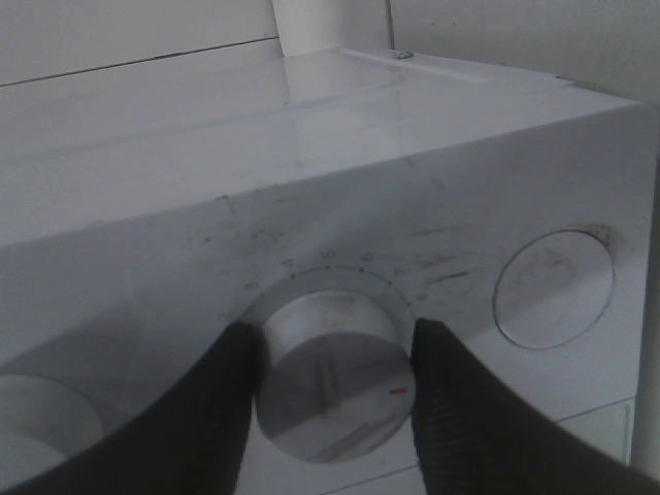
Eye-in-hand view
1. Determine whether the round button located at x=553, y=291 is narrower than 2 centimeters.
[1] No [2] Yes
[1] No
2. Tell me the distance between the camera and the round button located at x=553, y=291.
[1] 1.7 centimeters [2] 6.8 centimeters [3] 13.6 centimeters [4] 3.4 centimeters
[3] 13.6 centimeters
